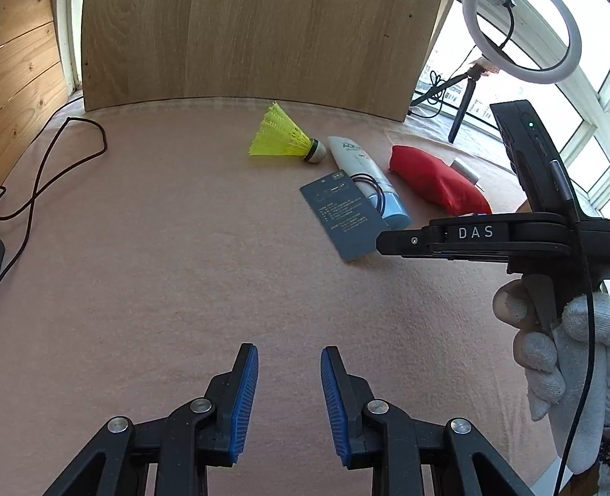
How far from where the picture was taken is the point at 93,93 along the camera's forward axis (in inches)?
11.54

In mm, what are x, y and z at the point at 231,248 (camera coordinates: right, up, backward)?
(-57, 0, -216)

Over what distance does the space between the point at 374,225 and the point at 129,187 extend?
234mm

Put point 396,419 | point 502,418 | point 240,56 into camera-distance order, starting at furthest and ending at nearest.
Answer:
point 240,56 → point 502,418 → point 396,419

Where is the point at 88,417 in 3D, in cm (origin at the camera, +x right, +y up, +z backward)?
(-13.8, -10.4, -11.3)

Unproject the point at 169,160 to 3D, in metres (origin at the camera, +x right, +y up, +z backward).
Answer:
(-0.142, 0.097, -0.264)

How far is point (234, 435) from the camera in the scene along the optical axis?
2.49 inches

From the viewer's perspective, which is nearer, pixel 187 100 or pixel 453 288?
pixel 453 288

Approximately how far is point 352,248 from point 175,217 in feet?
0.51

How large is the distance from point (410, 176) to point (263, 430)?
11.53 inches

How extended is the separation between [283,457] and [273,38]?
477 mm

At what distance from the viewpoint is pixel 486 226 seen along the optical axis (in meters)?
0.12

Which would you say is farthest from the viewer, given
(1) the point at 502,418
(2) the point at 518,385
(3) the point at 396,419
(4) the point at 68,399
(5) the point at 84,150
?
(5) the point at 84,150

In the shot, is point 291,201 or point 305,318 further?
point 291,201

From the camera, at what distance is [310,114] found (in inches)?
15.38

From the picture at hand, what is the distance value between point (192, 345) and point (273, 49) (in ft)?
1.31

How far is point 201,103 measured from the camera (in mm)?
354

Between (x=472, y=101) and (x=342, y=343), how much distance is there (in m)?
0.78

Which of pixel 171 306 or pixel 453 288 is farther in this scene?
pixel 453 288

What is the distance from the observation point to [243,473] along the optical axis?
12.3 centimetres

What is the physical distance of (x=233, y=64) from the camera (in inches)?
13.46

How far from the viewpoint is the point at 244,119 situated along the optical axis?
0.34 m

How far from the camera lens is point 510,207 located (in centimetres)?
40.6
